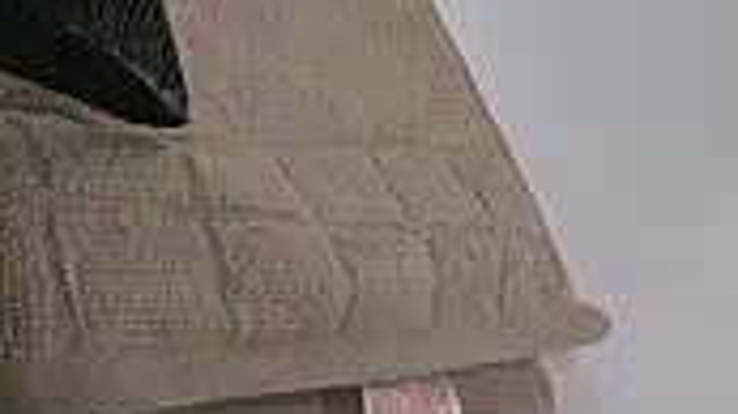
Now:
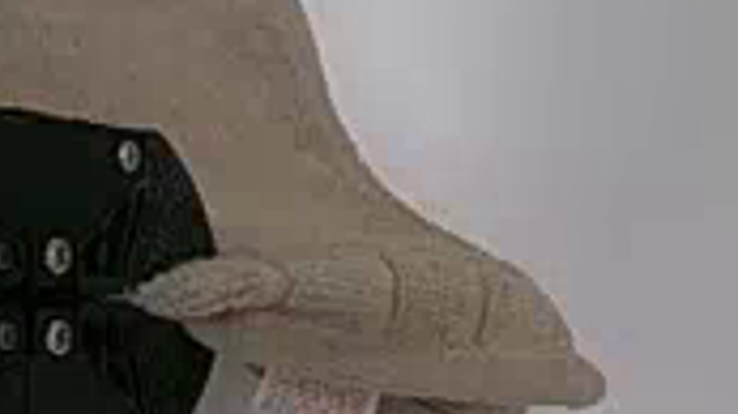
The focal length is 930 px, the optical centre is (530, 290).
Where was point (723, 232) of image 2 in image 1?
out of view
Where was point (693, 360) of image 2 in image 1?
out of view
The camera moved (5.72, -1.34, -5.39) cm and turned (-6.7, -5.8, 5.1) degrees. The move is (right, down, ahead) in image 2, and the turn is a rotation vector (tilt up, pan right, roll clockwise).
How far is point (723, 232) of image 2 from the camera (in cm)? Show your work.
In image 1: out of view, so can't triangulate
Depth ≈ 42.4 cm
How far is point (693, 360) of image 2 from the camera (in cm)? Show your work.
In image 1: out of view, so can't triangulate
Depth ≈ 37.8 cm
